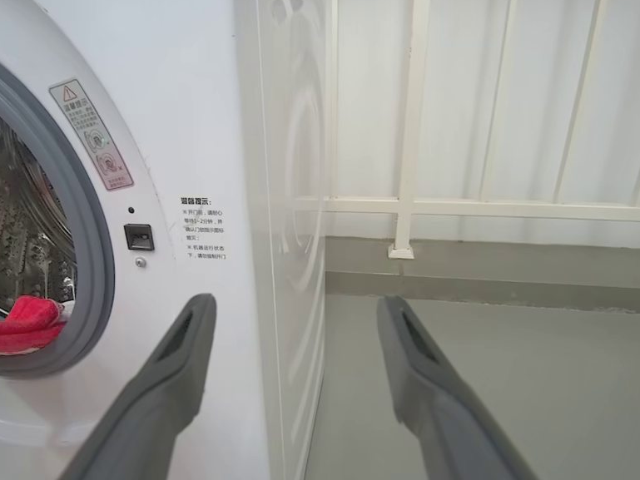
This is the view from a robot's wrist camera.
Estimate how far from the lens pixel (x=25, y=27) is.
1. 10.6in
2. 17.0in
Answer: 1
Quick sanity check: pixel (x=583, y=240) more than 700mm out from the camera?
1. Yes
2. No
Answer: 1
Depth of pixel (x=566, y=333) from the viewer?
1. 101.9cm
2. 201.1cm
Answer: 1
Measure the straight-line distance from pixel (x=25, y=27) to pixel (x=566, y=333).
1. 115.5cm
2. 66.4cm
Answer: 1
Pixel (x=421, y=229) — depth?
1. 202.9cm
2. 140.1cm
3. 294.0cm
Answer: 2
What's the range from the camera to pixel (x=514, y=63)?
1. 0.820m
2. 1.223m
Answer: 2
